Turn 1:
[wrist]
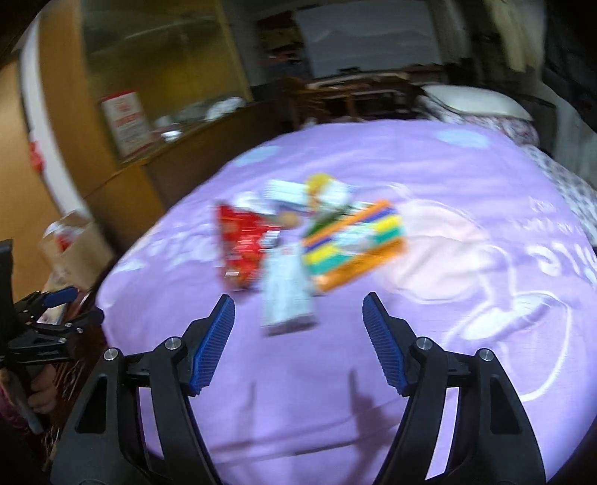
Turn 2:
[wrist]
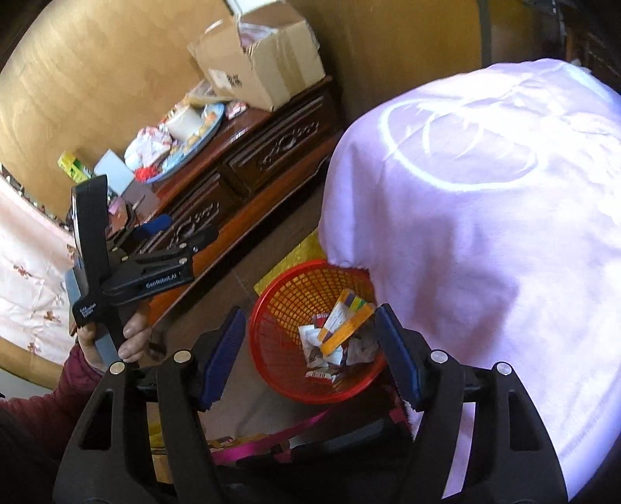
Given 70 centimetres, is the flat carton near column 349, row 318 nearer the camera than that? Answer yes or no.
Yes.
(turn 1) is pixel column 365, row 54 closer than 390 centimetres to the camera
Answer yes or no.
Yes.
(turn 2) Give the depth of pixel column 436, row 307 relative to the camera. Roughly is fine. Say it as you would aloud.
Sixteen centimetres.
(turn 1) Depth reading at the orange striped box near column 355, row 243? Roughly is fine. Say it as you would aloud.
Twenty-two centimetres.
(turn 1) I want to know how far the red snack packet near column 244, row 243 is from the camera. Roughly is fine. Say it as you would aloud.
Twenty-five centimetres.
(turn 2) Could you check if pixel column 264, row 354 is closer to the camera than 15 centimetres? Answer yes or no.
No.
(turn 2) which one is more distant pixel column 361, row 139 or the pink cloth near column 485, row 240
Pixel column 361, row 139.
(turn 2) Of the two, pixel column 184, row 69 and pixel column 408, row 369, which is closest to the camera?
Pixel column 408, row 369.
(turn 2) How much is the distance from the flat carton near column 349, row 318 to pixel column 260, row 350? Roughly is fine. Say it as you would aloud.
Fifteen centimetres.
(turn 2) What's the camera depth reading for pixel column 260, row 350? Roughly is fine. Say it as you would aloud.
Thirty-two centimetres.
